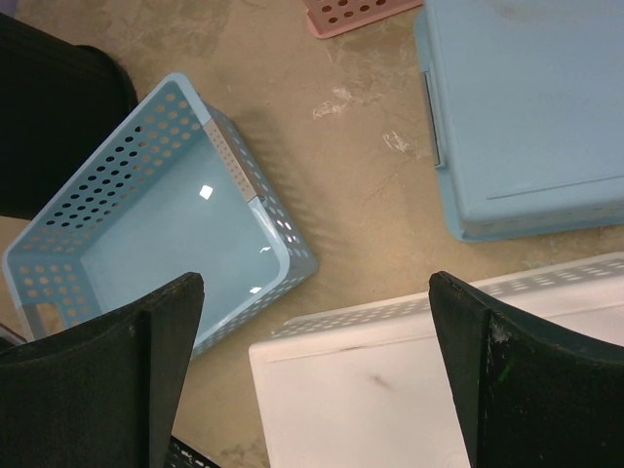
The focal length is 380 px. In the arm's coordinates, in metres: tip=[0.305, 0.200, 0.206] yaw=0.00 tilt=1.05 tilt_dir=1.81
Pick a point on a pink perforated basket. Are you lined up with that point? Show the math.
Pink perforated basket: at (332, 19)
Spot straight below the gripper: (406, 278)
Gap right in the image ≈ -0.053 m
Gap up in the image ≈ 0.236 m
Image right, in the arm's axes = (cos(yaw), sin(yaw)) = (cos(0.00), sin(0.00)) = (1.000, 0.000)
Image up, in the arm's axes = (-sin(yaw), cos(yaw)) = (0.000, 1.000)
Move = gap right × image right + gap up × image up = -0.053 × (1.000, 0.000) + 0.236 × (0.000, 1.000) = (-0.053, 0.236) m
New position = tip + move = (0.305, 0.200) + (-0.053, 0.236) = (0.252, 0.436) m
Distance to move = √((-0.053)² + 0.236²) = 0.242 m
Lined up (within 0.02 m)? 0.242 ≥ 0.02, so no
